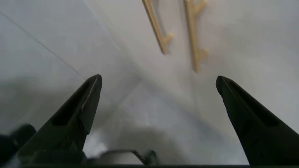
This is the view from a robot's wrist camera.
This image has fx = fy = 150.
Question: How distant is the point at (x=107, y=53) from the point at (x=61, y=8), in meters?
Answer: roughly 0.259 meters

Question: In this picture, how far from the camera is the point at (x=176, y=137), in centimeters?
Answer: roughly 77.6 centimeters

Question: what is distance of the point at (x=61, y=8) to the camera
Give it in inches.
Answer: roughly 20.8 inches

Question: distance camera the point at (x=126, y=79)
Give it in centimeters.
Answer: roughly 90.9 centimeters

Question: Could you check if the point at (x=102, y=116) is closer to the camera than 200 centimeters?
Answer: yes

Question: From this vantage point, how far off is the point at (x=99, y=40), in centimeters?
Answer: roughly 67.6 centimeters

